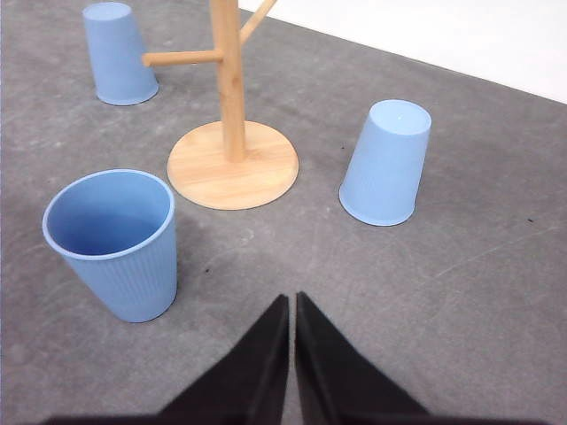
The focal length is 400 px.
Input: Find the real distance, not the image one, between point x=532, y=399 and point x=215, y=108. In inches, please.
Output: about 18.7 inches
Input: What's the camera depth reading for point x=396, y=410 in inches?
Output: about 2.7 inches
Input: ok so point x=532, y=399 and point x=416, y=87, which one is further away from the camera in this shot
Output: point x=416, y=87
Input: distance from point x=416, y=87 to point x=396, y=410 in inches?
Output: about 24.3 inches
